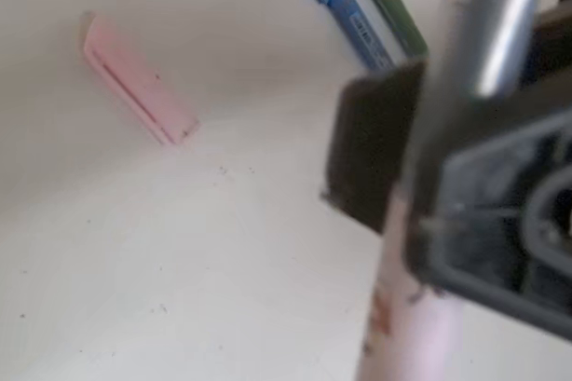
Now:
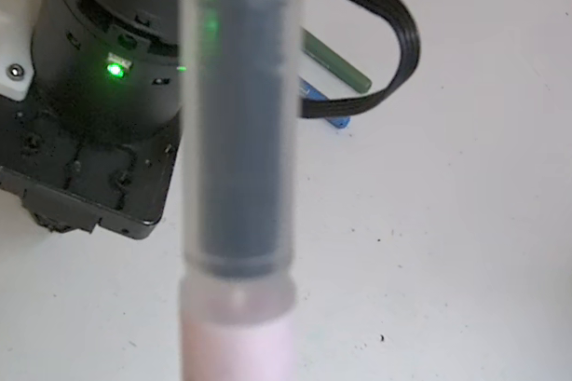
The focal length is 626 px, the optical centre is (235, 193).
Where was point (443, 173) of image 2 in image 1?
hidden
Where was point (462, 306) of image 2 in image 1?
[485, 365]
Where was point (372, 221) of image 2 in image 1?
hidden
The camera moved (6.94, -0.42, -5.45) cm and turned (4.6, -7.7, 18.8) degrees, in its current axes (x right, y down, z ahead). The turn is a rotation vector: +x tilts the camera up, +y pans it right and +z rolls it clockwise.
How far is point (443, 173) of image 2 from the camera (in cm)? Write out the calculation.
In image 1: hidden, so can't triangulate
Depth ≈ 40.4 cm
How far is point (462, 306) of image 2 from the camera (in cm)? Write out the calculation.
In image 1: (485, 365)
Lens distortion: small, but non-square pixels can throw off triangulation
Depth ≈ 36.0 cm
